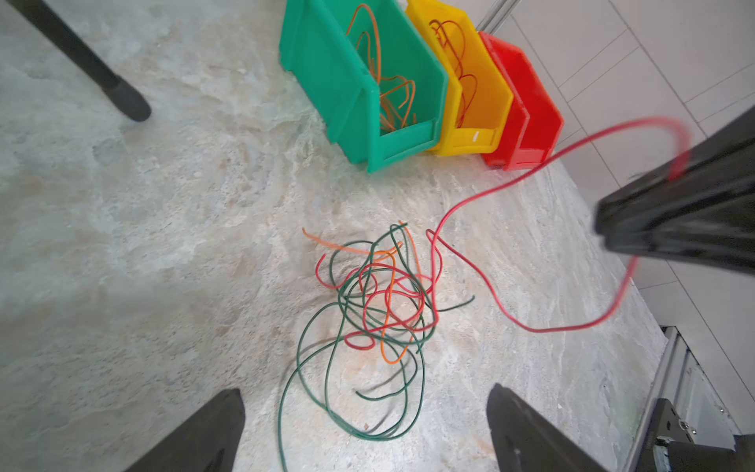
Input: I'm teleoperating. How do I nudge the gripper in its own frame to get to the green bin near x=327, y=74? Measure in centimeters.
Output: left: 3.7, then up: 11.2, then forward: 22.4
Input: Compute the up-down displacement of the yellow bin near x=486, y=93 from the gripper's pointing axis in the tool frame. Measure in centimeters.
Output: up: 10.1
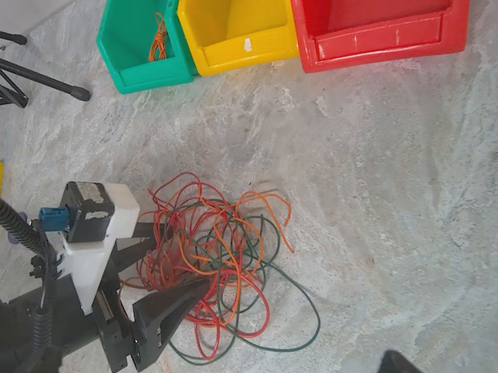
Input: I'm teleoperating. How do I nudge the gripper in its own frame to get to the green bin near x=112, y=26? Measure in centimeters.
Output: left: 13.3, then up: 5.1, then forward: 39.6
Input: Compute the up-down displacement of the yellow bin near x=248, y=54 from the gripper's pointing axis in the tool frame. Measure in centimeters.
Output: up: 3.4
